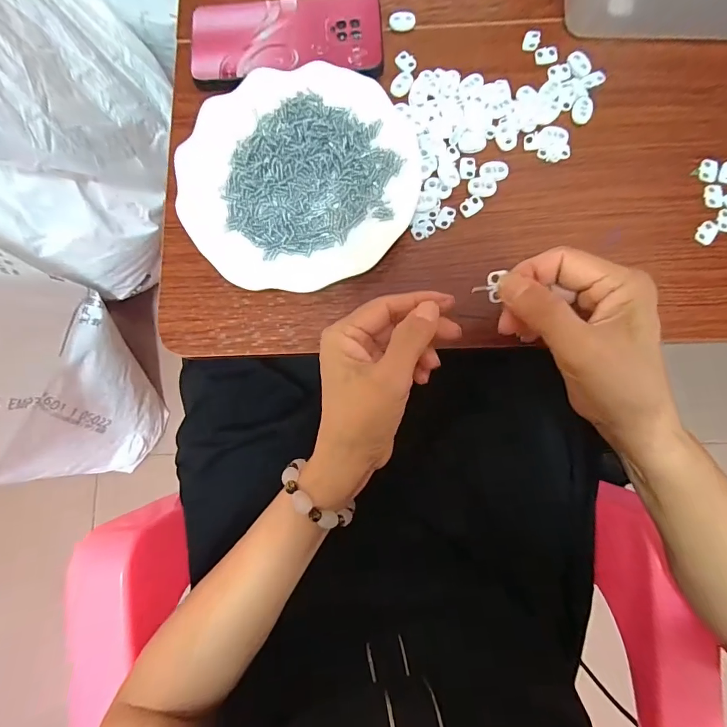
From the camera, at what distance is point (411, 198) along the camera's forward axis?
0.303 meters

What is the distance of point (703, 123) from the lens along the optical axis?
32.2 centimetres

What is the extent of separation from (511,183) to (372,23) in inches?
7.32

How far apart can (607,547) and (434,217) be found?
0.327 meters

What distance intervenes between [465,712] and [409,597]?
0.299ft

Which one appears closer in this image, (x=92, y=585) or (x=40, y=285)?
(x=92, y=585)

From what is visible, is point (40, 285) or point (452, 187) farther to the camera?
point (40, 285)

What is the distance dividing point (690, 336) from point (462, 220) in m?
0.197

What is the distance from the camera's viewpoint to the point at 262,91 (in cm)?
32.1

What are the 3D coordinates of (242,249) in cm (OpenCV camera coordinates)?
(-9.3, -8.8, 30.6)

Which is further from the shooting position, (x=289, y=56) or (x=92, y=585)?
(x=92, y=585)

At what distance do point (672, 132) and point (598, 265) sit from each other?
209 mm

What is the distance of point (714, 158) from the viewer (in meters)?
0.311

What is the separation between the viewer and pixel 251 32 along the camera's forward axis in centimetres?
34.0

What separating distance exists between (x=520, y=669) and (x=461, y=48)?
535mm

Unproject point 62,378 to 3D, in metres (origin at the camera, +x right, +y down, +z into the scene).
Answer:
(-0.459, 0.021, 0.616)

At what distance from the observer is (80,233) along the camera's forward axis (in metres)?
0.591

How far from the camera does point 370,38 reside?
33.2cm

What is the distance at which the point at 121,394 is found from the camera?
2.312 feet

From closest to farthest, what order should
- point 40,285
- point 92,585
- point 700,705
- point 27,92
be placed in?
point 700,705
point 92,585
point 27,92
point 40,285

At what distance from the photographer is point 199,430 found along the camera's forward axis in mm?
419

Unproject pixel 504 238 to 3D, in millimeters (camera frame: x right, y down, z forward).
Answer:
(114, -101, 319)

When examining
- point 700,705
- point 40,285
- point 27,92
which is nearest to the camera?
point 700,705
